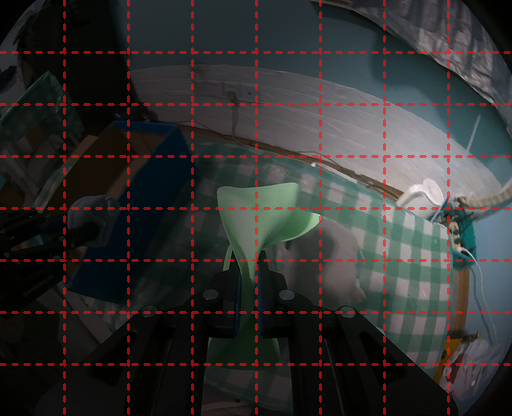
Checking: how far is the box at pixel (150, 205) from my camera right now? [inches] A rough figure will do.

12 inches

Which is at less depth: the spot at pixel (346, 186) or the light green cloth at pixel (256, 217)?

the light green cloth at pixel (256, 217)

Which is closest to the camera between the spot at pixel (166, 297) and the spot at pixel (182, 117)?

the spot at pixel (166, 297)

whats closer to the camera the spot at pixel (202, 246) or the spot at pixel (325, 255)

the spot at pixel (325, 255)

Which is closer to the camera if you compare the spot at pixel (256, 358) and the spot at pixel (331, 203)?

the spot at pixel (256, 358)

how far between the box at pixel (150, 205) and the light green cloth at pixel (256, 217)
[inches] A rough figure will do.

9 inches

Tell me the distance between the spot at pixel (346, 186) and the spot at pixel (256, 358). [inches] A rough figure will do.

13 inches

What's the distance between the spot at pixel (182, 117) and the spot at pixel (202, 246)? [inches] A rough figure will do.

38 inches

